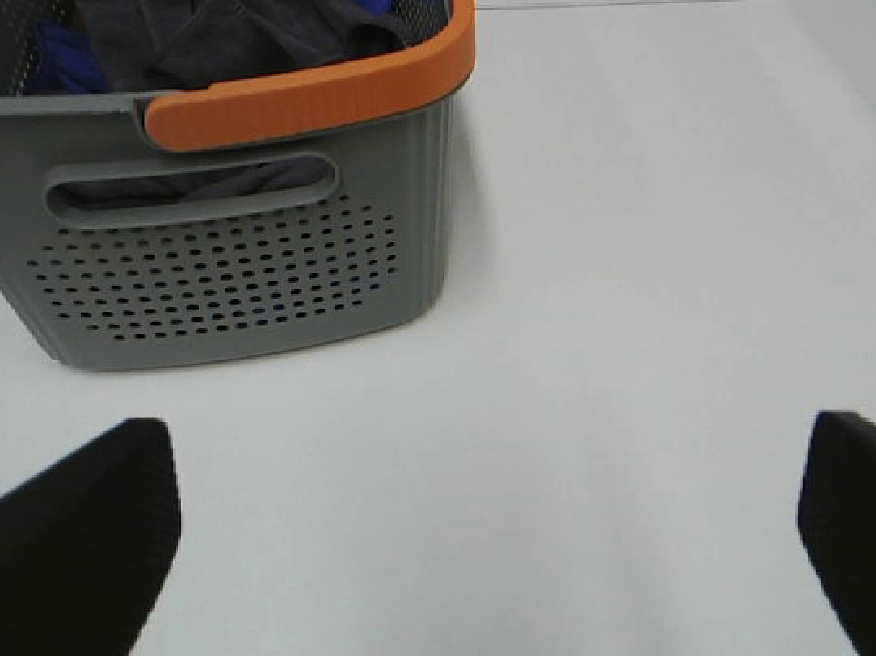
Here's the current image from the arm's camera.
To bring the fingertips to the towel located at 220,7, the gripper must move 15.1cm left, 4.5cm up and 38.9cm forward.
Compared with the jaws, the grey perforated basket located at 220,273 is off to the left.
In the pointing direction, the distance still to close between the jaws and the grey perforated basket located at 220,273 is 26.5cm.
